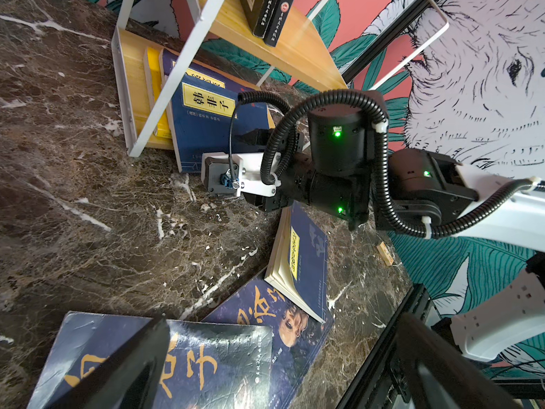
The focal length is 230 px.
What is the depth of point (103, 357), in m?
0.203
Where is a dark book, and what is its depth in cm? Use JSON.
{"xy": [257, 306], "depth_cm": 32.8}
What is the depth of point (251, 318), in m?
0.315
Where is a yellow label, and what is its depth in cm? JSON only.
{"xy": [201, 99], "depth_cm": 36.4}
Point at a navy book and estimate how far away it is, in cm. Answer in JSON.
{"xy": [296, 274], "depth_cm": 37.7}
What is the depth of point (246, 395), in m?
0.257
